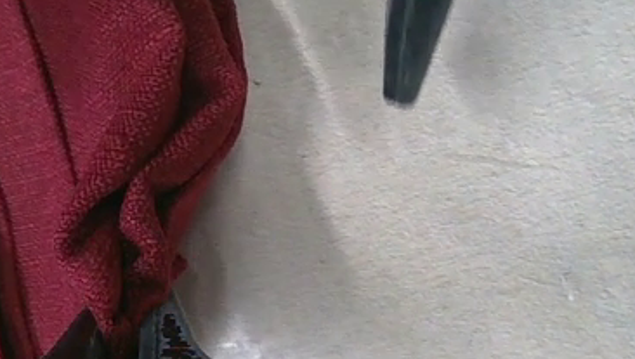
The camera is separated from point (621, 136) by one hundred fifty-five millimetres.
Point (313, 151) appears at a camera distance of one hundred sixty-three millimetres.
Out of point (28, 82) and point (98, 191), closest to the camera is point (98, 191).
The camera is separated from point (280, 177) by one hundred sixty-five millimetres.
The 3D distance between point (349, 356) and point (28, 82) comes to ninety-four millimetres.
